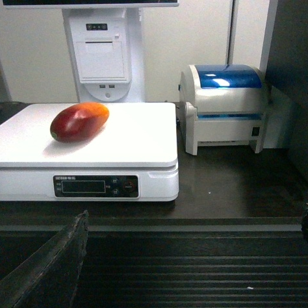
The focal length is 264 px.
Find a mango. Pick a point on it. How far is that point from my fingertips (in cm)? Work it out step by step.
Where the fingertips would meet: pixel (191, 221), depth ≈ 10.1 cm
Mango: pixel (79, 121), depth ≈ 41.8 cm
Forward = object depth - fingertip depth = 41.8 - 10.1 = 31.7 cm
Right of the fingertips ≈ -15.0 cm
Down from the fingertips ≈ -8.7 cm
Straight-line distance = sqrt(forward^2 + right^2 + down^2) = sqrt(31.7^2 + (-15.0)^2 + (-8.7)^2) = 36.1 cm
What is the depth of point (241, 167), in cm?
54.1
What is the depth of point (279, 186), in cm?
48.3
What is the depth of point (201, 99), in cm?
52.2
